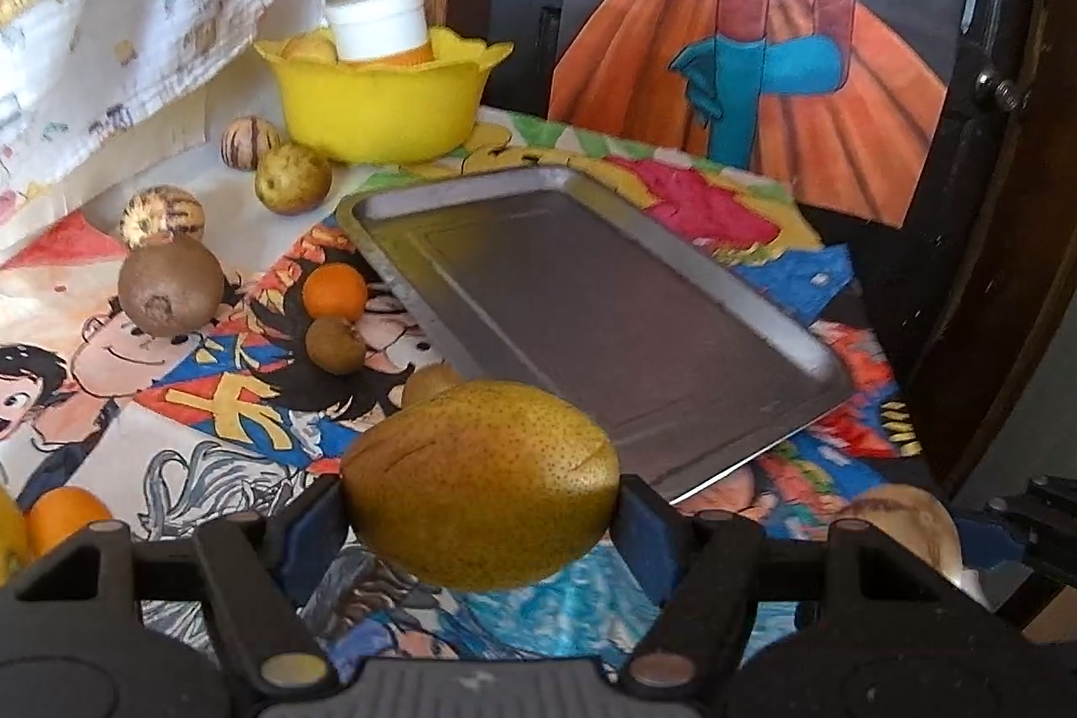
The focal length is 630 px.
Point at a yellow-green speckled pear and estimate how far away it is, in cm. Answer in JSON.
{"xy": [477, 494], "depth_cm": 12.3}
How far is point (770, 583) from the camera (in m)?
0.088
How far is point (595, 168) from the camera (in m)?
0.568
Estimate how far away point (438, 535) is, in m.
0.123
